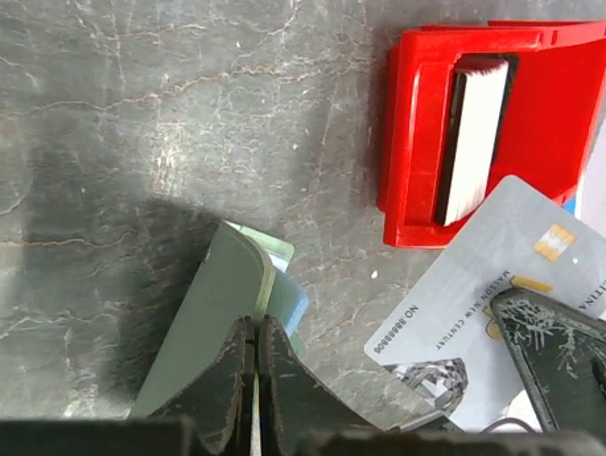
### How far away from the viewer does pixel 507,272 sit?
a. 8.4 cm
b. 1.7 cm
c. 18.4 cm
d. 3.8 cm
c.

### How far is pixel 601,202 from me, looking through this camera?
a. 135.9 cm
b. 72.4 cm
b.

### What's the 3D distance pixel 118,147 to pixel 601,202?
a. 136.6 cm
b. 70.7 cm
b.

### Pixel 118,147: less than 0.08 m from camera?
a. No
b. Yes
a.

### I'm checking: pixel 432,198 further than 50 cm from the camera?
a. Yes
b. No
b.

